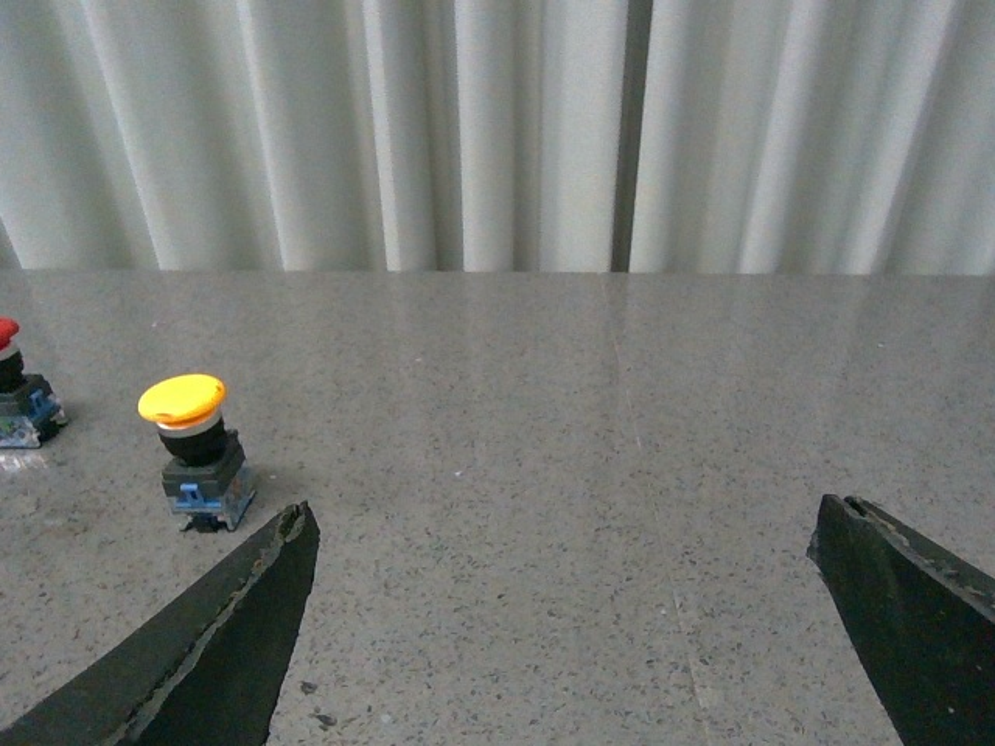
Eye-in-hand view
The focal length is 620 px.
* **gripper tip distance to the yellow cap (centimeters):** 24.8
